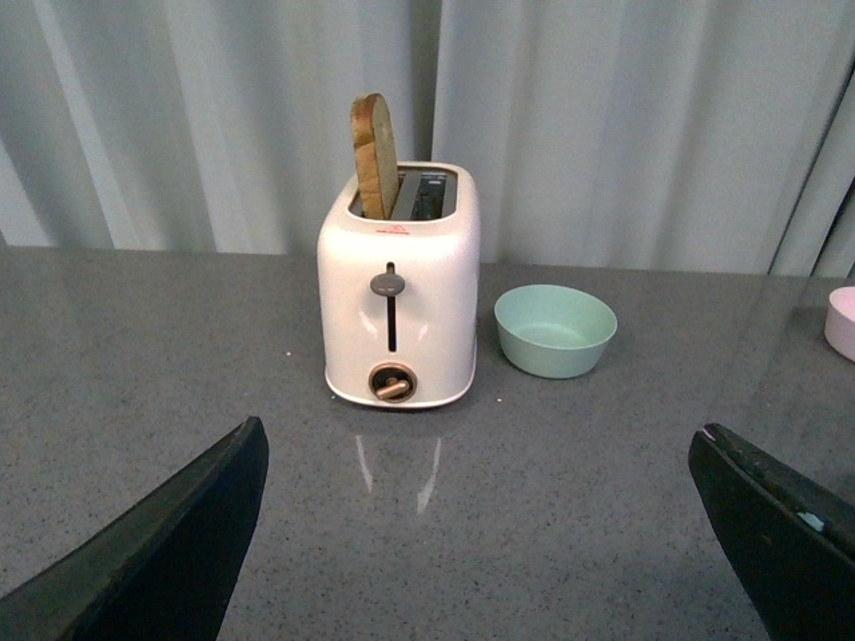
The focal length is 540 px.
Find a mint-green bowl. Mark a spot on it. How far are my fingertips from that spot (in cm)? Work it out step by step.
Where the fingertips would meet: at (473, 440), depth ≈ 10.2 cm
Mint-green bowl: at (555, 330), depth ≈ 57.9 cm
Ahead = object depth − fingertip depth = 57.9 − 10.2 = 47.7 cm
Right of the fingertips ≈ 13.0 cm
Down from the fingertips ≈ -1.9 cm
Distance = √(ahead² + right² + down²) = √(47.7² + 13.0² + (-1.9)²) = 49.5 cm
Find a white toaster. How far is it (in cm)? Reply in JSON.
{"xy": [398, 301], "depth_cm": 39.5}
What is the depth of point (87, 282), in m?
0.677
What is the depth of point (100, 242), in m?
0.765
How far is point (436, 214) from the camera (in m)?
0.511
